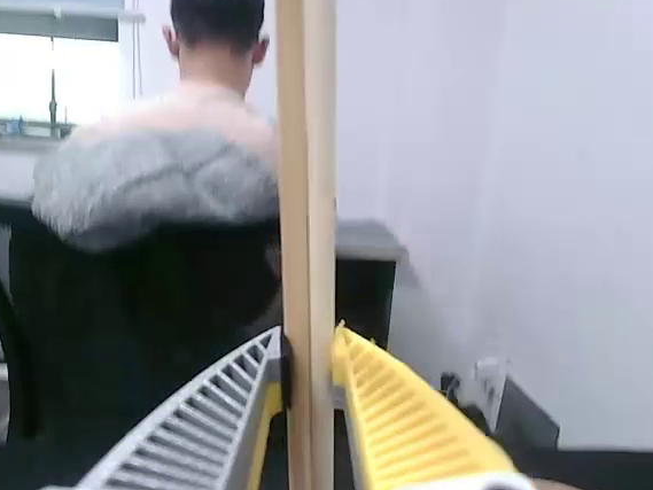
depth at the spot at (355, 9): 159.6 cm
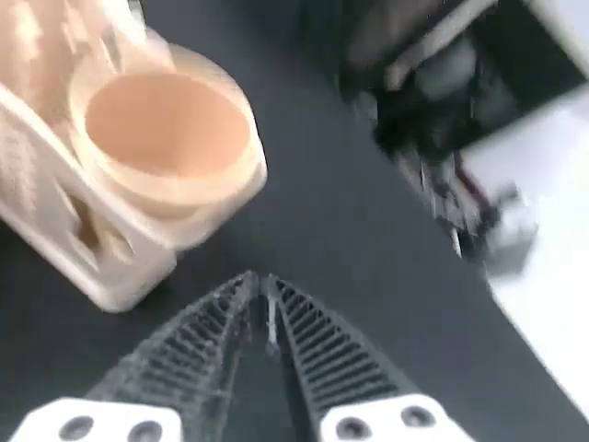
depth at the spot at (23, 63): 23.9 cm
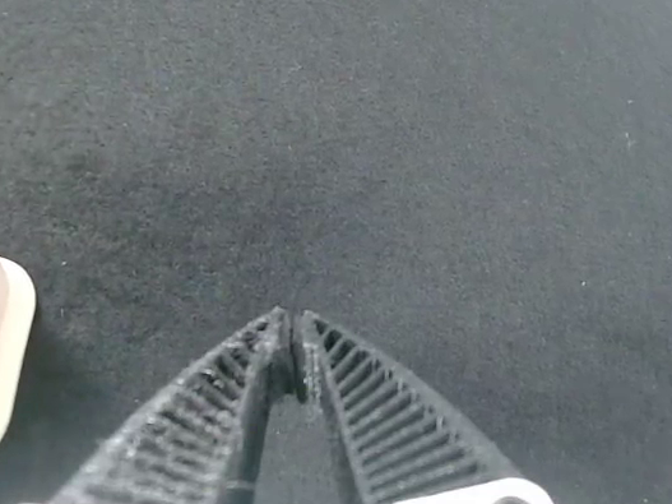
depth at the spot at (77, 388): 19.2 cm
